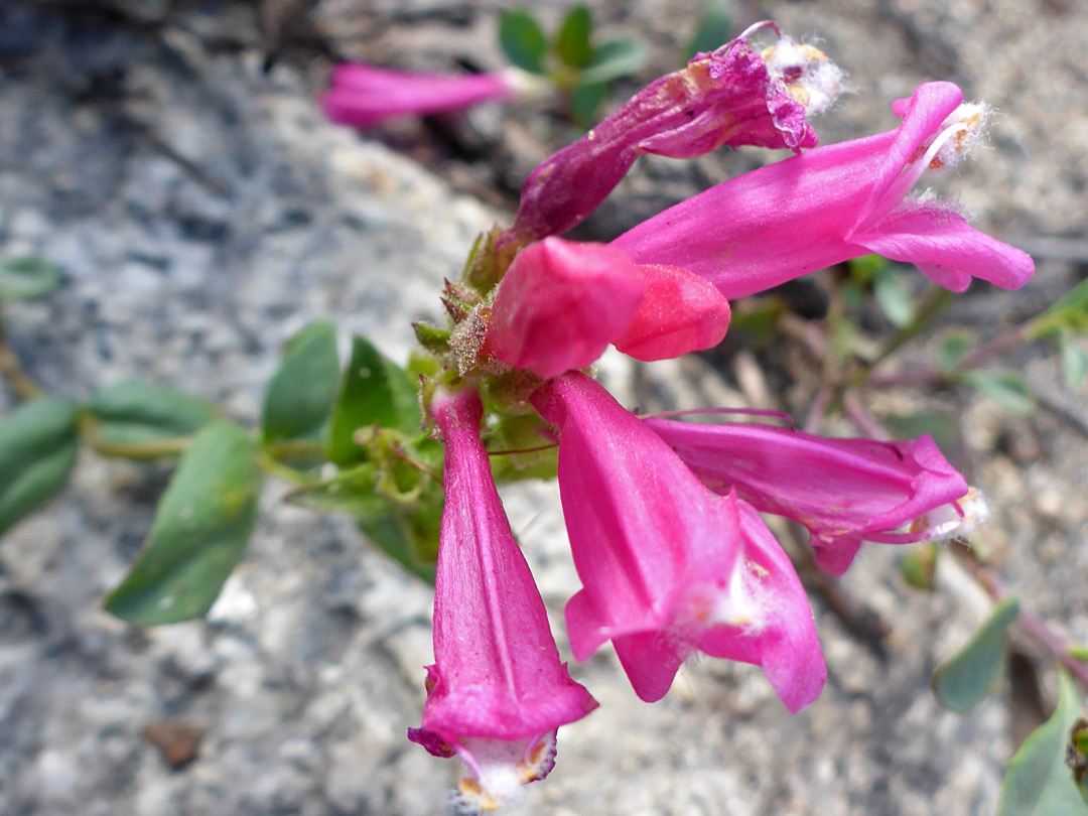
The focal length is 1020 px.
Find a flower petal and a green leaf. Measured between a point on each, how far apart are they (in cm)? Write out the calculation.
Flower petal: pixel (947, 249), depth ≈ 6.1 cm
Green leaf: pixel (194, 531), depth ≈ 8.3 cm
Offset across the image ≈ 5.6 cm
Depth offset = 8.3 - 6.1 = 2.2 cm
Distance = sqrt(offset across the image^2 + depth offset^2) = sqrt(5.6^2 + 2.2^2) = 6.0 cm
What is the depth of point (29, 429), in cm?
9.3
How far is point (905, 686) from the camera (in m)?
0.10
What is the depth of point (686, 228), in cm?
6.5
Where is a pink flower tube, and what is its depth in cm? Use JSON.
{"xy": [837, 210], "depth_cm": 6.2}
